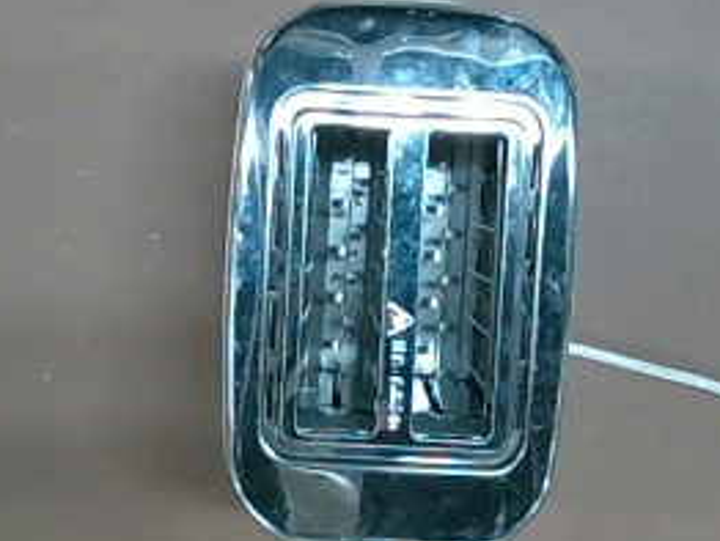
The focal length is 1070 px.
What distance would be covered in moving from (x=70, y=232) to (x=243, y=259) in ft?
0.706

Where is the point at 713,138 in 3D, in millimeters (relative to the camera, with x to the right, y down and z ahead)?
(215, -81, 642)

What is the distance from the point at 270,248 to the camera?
470 mm

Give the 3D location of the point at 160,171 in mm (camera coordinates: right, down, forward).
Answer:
(-120, -60, 641)

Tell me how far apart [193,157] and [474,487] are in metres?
0.276

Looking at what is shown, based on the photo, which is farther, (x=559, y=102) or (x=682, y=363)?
(x=682, y=363)

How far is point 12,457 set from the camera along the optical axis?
2.149ft

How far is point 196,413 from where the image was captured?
65.4 cm

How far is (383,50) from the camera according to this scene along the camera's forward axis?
45.7cm

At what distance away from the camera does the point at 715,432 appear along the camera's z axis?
658 millimetres

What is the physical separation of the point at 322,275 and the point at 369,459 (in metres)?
0.100

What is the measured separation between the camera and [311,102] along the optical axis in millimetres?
459

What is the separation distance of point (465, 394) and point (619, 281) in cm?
15.1

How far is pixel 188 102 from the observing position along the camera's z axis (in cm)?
63.8

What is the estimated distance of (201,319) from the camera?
25.57 inches

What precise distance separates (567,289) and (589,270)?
17.5 centimetres

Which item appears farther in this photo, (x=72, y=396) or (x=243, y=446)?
(x=72, y=396)

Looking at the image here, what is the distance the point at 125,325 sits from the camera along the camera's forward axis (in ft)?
2.130

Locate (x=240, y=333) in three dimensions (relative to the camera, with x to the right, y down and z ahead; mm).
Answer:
(-53, 28, 473)

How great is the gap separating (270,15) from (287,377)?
256 mm

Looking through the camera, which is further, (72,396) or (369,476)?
(72,396)
